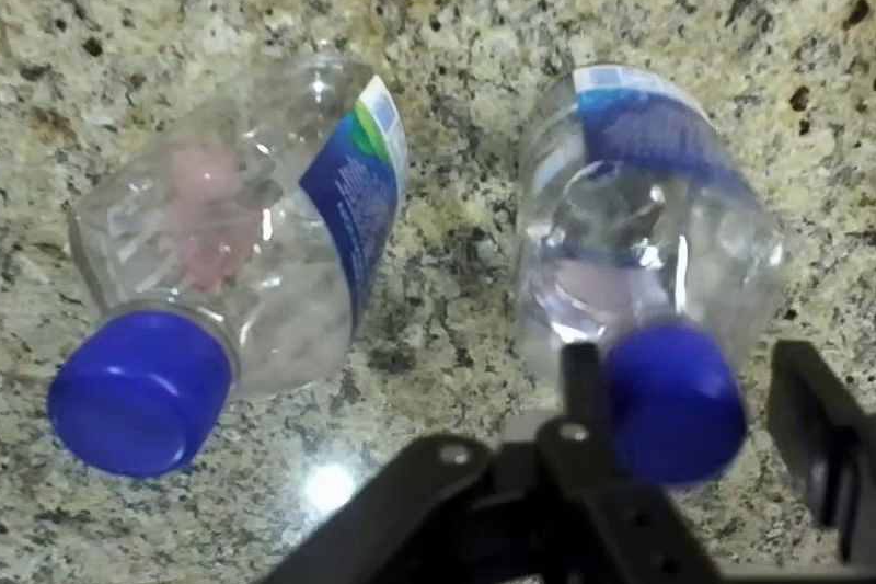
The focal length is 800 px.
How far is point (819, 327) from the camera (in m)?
0.363
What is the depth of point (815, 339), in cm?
36.7
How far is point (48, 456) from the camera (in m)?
0.388
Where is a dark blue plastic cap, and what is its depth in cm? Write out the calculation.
Pixel: (138, 391)
Opposite edges: (90, 464), (191, 320)
Size in the image = sqrt((191 - 90)^2 + (464 - 320)^2) = 176 px
Actual size ≈ 3.4 cm
Distance from the camera = focal length * actual size / size in the image = 800 * 3.4 / 176 = 15.5 cm
